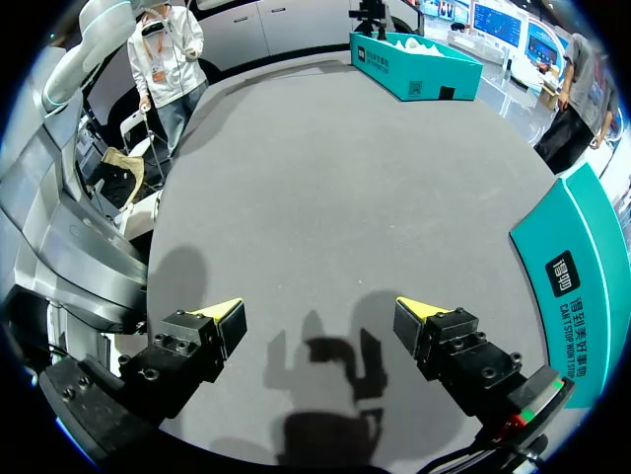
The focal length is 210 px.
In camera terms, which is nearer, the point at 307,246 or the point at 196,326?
the point at 196,326

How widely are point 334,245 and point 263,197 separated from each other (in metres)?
0.142

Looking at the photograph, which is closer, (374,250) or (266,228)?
(374,250)

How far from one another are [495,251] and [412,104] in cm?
40.0

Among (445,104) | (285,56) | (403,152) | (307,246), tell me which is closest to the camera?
(307,246)

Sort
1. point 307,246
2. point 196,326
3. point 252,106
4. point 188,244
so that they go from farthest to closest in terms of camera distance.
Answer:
1. point 252,106
2. point 188,244
3. point 307,246
4. point 196,326

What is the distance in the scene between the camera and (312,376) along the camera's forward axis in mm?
192

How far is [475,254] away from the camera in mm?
233

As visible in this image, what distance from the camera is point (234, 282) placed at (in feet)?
0.852

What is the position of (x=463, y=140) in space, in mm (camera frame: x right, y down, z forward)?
(311, -186, 344)

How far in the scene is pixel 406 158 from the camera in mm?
332

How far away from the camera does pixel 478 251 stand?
0.767 feet

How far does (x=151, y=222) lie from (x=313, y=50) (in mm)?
2489

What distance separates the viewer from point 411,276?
235mm

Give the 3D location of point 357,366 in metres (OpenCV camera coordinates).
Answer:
(0.042, 0.155, 0.192)

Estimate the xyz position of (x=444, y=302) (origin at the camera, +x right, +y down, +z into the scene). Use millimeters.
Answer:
(153, 93, 212)

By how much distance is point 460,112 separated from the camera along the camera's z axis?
40.3 cm

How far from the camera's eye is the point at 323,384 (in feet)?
0.610

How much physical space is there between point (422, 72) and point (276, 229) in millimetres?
496

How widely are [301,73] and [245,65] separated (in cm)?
192.9

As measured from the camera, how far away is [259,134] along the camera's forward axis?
419 millimetres

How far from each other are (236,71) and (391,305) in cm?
267.8
